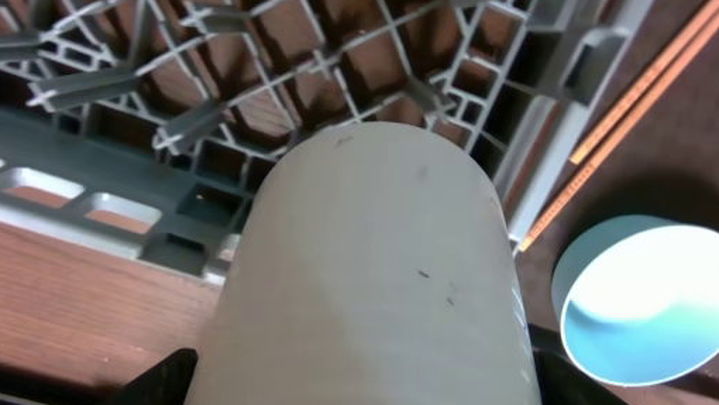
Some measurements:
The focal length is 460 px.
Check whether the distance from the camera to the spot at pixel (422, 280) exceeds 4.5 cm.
yep
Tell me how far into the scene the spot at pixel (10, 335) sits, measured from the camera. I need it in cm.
34.1 cm
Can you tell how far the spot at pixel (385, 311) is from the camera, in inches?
2.8 in
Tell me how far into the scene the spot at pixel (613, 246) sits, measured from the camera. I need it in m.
0.270 m
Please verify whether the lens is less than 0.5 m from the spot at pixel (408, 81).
yep
